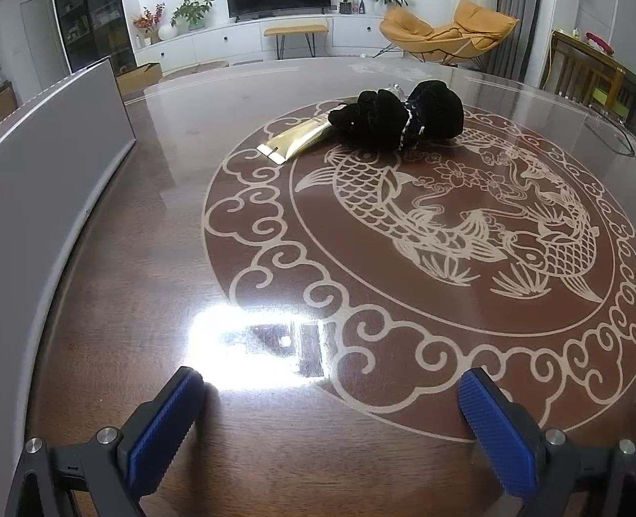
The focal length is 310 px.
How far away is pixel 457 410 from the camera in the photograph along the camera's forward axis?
9.5 cm

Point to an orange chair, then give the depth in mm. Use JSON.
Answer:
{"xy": [451, 36], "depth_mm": 1202}

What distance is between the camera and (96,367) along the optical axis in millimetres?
112

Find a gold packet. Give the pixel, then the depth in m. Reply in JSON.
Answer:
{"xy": [294, 140], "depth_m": 0.206}

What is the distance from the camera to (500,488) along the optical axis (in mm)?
73

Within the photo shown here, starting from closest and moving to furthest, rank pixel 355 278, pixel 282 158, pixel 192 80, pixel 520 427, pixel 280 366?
1. pixel 520 427
2. pixel 280 366
3. pixel 355 278
4. pixel 282 158
5. pixel 192 80

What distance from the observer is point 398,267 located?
0.139 metres

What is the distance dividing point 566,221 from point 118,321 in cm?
27.5

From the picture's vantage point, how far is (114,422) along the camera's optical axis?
0.313 ft

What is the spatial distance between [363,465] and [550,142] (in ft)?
1.083

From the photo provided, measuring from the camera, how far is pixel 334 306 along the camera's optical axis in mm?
127

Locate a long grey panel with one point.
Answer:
(24,197)

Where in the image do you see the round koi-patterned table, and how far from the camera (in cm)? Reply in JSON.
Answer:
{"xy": [138, 247], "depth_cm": 15.9}

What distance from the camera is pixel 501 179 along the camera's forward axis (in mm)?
185

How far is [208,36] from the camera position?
181.1 cm

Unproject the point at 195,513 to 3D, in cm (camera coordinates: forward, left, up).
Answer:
(7.4, 4.5, -8.8)

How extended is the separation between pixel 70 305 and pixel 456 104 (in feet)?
0.926

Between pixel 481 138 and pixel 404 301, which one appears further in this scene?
pixel 481 138

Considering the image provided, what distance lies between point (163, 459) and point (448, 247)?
0.151 meters

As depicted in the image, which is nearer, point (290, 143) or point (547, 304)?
point (547, 304)

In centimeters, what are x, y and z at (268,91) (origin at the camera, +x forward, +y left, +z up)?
(30.4, 5.5, 18.7)
